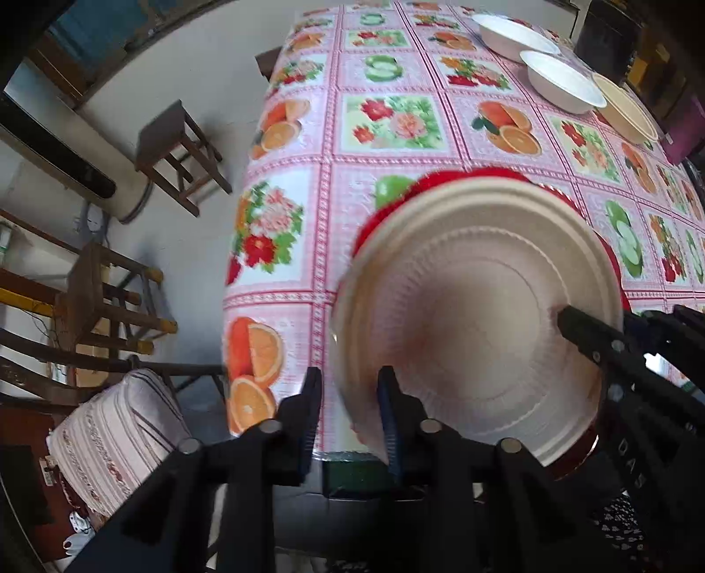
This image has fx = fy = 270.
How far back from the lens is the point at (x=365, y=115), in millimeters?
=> around 223 mm
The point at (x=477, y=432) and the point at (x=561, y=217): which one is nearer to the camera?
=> the point at (x=561, y=217)
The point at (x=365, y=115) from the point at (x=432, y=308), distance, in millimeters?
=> around 209 mm
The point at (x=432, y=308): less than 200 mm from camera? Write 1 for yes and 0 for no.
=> 1
